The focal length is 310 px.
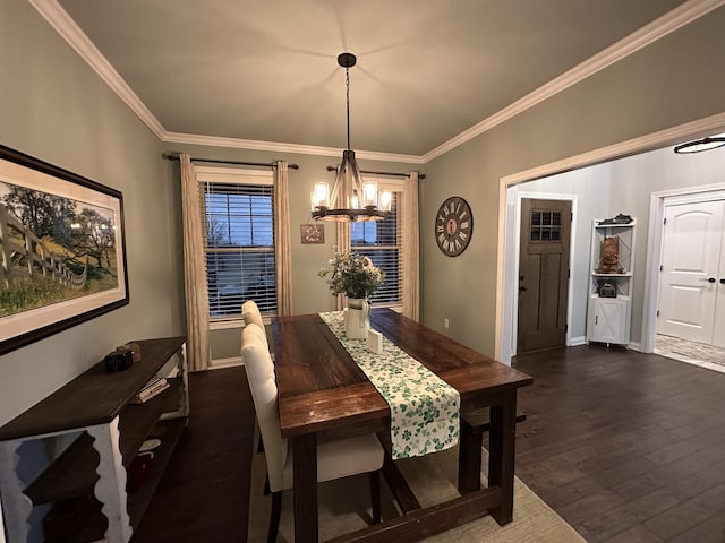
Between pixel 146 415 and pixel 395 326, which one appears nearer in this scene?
pixel 146 415

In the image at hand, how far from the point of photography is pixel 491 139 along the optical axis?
10.5ft

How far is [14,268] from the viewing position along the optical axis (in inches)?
51.3

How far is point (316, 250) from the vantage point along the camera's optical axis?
13.2 ft

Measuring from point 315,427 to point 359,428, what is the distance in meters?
0.22

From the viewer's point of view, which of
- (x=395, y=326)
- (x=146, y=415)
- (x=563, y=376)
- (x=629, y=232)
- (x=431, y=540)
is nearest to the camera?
(x=431, y=540)

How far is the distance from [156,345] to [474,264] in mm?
3185

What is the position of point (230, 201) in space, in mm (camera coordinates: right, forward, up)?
(-1600, 3699, 844)

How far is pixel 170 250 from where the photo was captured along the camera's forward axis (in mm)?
3428

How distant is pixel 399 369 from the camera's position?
1.67 meters

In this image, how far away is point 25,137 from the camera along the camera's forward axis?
140 centimetres

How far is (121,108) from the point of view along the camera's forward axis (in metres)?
2.40

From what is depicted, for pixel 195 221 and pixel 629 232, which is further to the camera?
pixel 629 232

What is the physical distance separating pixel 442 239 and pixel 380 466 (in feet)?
10.2

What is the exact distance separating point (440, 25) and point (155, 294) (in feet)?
10.6

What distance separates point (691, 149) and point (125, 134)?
531 cm

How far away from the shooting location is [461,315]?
382 cm

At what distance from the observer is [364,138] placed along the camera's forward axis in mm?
3611

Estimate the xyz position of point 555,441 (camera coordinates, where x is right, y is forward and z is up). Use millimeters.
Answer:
(1436, 2270, -1268)

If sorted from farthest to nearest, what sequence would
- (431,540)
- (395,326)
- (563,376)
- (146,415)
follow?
1. (563,376)
2. (395,326)
3. (146,415)
4. (431,540)

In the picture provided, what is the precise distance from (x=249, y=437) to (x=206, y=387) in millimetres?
1120

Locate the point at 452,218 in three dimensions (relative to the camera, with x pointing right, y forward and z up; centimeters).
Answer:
(115, 390, 67)

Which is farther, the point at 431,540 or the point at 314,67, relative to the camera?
the point at 314,67
